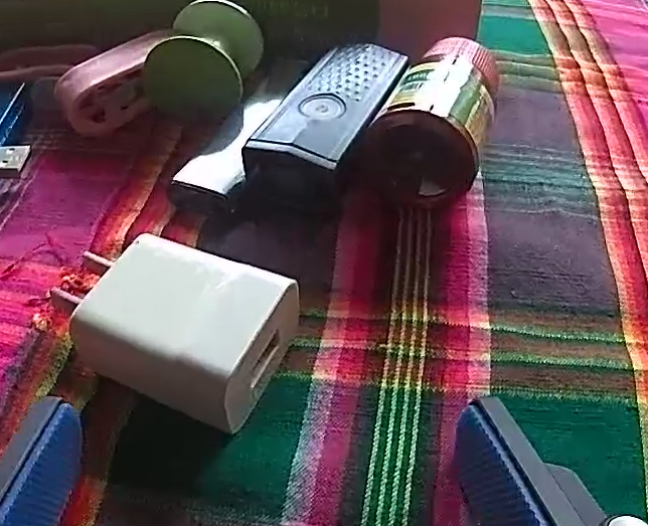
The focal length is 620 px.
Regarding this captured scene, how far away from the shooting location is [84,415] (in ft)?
0.410

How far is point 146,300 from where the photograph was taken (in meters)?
0.124

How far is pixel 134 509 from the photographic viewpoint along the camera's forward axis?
11.1 cm

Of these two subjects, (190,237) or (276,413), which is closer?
(276,413)

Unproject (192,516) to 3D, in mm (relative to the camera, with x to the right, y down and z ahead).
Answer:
(-25, 49, 111)

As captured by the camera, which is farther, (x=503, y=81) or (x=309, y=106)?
(x=503, y=81)

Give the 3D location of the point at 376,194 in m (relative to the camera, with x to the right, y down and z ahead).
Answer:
(0.015, -0.019, 0.171)

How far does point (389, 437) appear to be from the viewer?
12.4 centimetres

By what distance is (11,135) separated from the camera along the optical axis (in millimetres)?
185

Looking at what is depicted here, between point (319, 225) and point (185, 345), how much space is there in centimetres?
6.1

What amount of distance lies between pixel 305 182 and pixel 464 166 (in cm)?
4.1

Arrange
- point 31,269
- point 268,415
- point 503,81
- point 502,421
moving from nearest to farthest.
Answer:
1. point 502,421
2. point 268,415
3. point 31,269
4. point 503,81

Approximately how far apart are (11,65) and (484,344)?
0.190 metres

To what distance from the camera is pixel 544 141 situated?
19.4 centimetres

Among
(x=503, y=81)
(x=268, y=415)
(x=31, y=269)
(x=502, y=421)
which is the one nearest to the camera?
(x=502, y=421)

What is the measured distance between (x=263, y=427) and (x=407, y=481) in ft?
0.104

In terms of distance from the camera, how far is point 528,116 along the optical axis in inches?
8.01

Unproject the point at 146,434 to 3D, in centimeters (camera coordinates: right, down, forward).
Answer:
(-3.7, 3.6, 12.3)

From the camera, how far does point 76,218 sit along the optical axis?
0.167 metres

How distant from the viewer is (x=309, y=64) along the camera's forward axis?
0.678 ft

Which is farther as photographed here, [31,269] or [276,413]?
[31,269]

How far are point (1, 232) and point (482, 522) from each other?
0.148 meters

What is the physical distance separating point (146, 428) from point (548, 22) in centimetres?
24.0
